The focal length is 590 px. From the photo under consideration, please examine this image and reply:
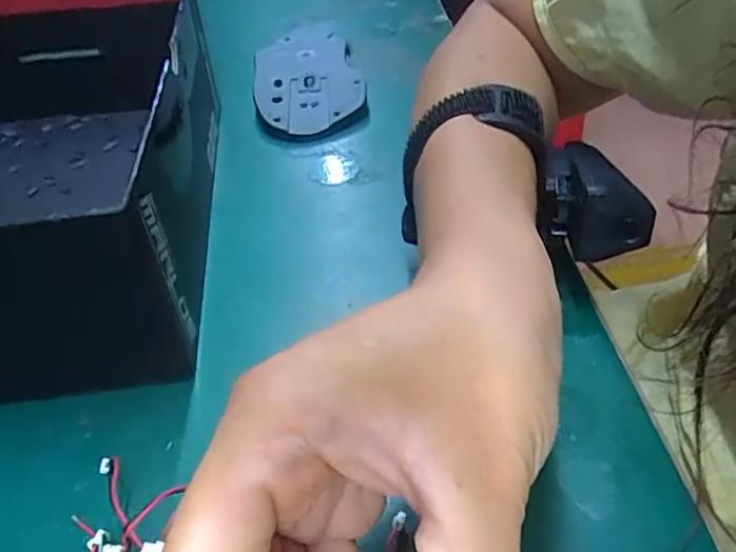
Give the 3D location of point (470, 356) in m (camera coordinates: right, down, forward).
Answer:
(0.023, 0.018, 0.128)

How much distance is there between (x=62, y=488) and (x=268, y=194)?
0.18 m

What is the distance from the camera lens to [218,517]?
4.36 inches

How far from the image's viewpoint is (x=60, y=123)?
397mm

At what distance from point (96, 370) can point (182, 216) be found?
0.17m

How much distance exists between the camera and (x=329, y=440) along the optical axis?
119 mm

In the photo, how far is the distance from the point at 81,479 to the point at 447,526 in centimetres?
15.9

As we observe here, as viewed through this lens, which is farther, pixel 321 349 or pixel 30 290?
pixel 30 290

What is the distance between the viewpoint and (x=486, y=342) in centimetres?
13.1

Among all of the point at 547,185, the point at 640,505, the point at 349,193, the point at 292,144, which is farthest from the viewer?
the point at 292,144

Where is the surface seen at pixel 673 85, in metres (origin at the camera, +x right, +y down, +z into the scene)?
(0.127, -0.079, 0.243)

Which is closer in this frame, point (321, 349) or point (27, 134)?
point (321, 349)

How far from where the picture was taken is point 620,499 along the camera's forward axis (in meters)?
0.20

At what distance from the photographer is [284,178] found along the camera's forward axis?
1.118 feet

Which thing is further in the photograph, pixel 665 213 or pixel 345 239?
pixel 665 213

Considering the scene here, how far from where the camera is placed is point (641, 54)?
0.781ft

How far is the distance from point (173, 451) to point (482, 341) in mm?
144

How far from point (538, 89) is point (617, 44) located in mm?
54

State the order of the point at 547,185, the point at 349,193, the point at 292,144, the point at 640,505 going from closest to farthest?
the point at 640,505 < the point at 547,185 < the point at 349,193 < the point at 292,144

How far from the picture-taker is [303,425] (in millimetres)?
118

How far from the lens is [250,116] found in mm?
384

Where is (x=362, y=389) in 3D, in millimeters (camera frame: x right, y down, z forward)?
(-1, 24, 122)

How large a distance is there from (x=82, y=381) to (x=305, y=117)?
21.7 centimetres
